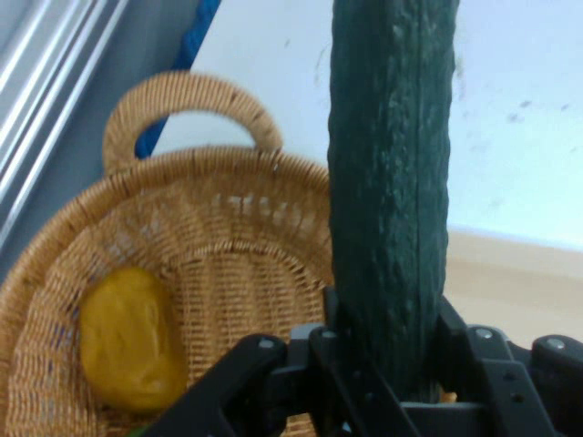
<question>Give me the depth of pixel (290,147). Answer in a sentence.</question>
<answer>The camera depth at pixel (290,147) is 0.429 m.</answer>
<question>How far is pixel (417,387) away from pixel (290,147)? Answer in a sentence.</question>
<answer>The real-world distance between pixel (417,387) and pixel (290,147) is approximately 0.301 m.</answer>
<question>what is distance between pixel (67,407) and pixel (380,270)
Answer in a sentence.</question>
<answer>Taking depth into account, pixel (67,407) and pixel (380,270) are 0.295 m apart.</answer>
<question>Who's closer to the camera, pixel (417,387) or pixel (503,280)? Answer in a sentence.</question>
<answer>Between pixel (417,387) and pixel (503,280), the one more in the foreground is pixel (417,387).</answer>
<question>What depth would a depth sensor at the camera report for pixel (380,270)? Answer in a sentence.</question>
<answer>In this image, the depth of pixel (380,270) is roughly 0.139 m.</answer>
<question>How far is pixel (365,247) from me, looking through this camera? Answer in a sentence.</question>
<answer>In this image, the depth of pixel (365,247) is roughly 0.140 m.</answer>
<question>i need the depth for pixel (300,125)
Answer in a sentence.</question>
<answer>The camera depth at pixel (300,125) is 0.434 m.</answer>
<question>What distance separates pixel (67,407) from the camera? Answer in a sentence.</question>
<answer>Pixel (67,407) appears at a camera distance of 0.358 m.</answer>
